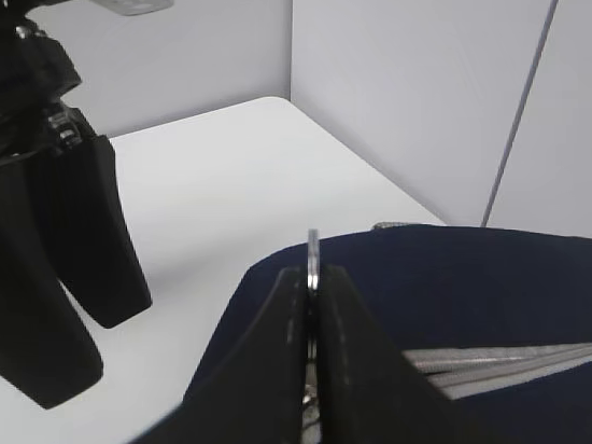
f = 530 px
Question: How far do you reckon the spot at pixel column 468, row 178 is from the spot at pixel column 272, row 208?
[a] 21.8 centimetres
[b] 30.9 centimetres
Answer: a

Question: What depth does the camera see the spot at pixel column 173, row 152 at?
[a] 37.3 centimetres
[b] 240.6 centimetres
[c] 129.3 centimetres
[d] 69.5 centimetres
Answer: d

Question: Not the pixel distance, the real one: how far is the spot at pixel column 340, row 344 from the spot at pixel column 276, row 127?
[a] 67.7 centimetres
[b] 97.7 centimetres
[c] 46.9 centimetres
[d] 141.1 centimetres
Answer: a

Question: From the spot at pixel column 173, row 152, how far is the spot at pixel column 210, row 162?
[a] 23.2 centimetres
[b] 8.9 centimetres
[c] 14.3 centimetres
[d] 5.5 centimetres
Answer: d

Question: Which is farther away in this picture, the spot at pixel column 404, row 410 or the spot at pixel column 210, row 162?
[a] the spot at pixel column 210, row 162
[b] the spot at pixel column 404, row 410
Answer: a

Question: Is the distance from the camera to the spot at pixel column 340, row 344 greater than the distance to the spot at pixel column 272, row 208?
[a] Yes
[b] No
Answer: b

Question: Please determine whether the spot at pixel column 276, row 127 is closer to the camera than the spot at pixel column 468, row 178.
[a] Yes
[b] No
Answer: b

